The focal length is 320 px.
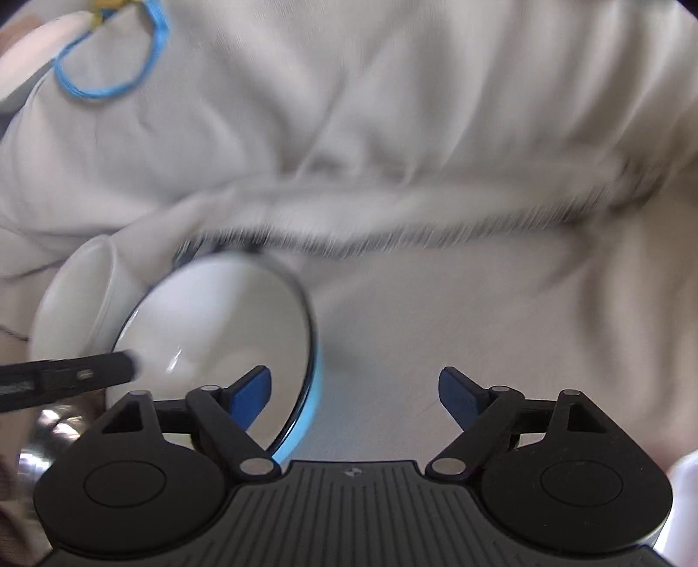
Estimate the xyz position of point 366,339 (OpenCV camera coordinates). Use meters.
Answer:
(0.008, 0.030, 0.217)

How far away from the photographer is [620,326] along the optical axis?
0.169m

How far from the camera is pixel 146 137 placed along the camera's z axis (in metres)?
0.254

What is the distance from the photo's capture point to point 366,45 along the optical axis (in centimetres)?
20.4

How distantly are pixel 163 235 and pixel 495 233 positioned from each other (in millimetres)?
336

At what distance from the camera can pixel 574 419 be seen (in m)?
0.072

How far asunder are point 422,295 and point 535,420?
0.152 m

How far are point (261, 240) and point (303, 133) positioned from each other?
0.105 meters

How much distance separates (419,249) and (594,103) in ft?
0.796

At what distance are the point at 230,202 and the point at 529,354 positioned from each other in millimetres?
306

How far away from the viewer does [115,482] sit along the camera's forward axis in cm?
4.0

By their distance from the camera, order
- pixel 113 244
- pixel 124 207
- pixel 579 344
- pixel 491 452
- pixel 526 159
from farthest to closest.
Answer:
pixel 124 207 > pixel 526 159 > pixel 113 244 > pixel 579 344 > pixel 491 452

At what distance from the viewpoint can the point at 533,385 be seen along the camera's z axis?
0.173 metres

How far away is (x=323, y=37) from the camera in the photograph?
199mm

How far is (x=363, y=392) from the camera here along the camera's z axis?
19.7cm

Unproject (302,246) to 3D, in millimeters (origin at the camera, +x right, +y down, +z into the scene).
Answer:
(-40, -38, 254)

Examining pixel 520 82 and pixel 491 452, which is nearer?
pixel 491 452

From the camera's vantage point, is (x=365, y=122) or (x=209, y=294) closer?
(x=209, y=294)

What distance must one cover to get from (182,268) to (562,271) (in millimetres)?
272

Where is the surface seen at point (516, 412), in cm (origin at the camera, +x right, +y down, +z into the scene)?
(4.6, 3.3, 7.9)

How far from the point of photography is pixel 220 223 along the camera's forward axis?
27.3 cm

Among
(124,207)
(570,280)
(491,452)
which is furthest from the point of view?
(124,207)

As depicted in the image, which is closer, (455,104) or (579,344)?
(579,344)
